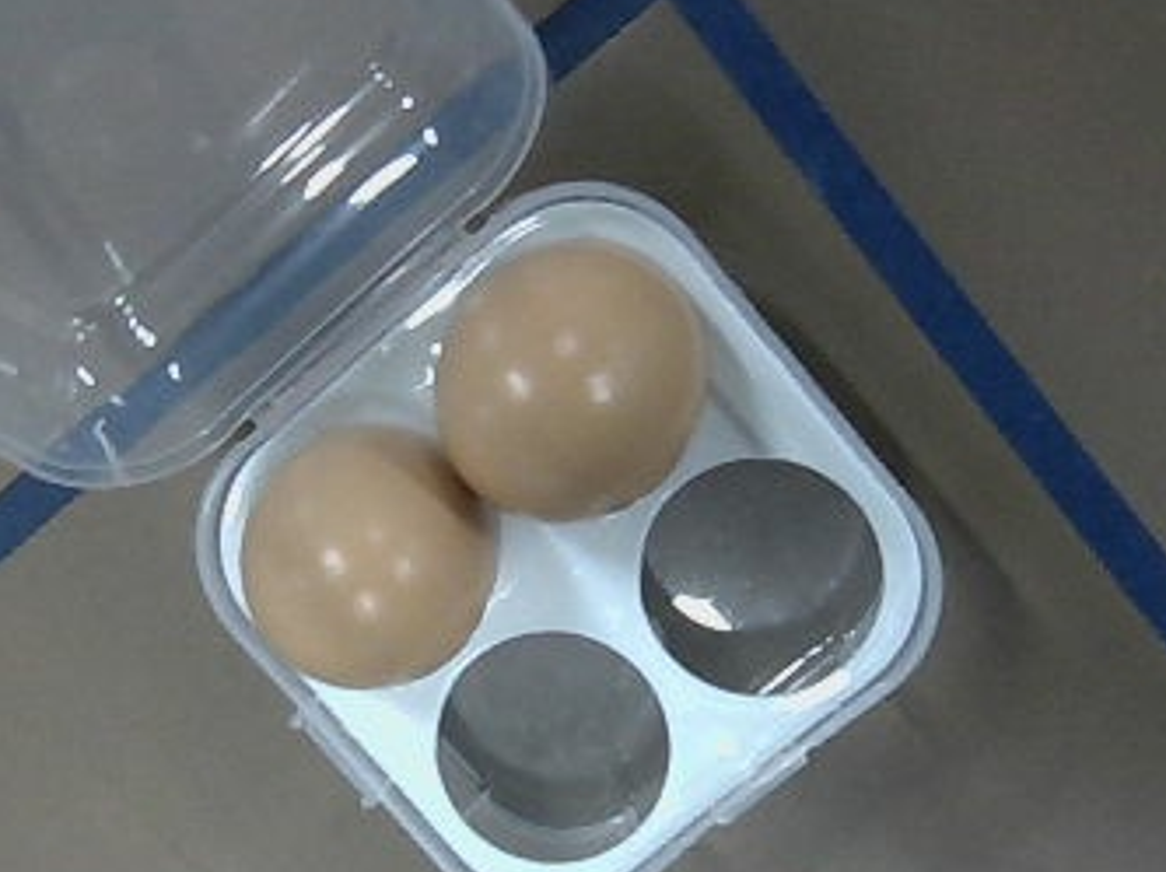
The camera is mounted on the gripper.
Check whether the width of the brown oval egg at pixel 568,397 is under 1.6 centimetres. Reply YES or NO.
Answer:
NO.
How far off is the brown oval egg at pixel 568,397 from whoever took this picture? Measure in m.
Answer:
About 0.241 metres.
